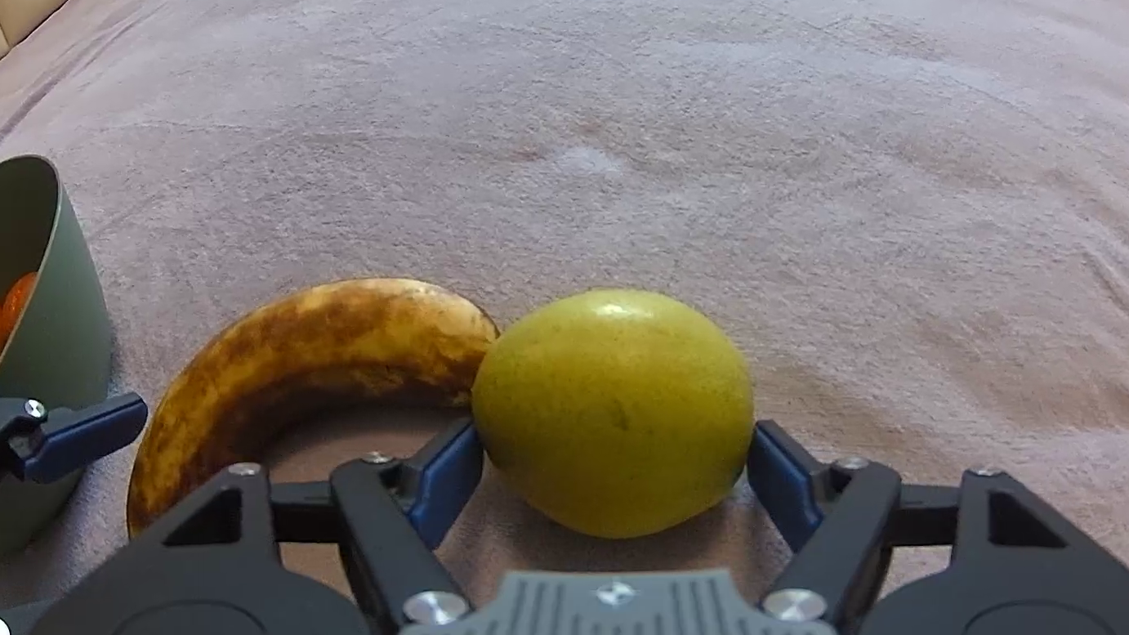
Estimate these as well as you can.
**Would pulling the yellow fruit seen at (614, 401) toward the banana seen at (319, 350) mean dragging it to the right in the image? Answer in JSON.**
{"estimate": "no"}

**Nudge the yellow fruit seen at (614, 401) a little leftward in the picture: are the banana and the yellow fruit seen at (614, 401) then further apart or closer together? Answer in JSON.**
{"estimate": "closer together"}

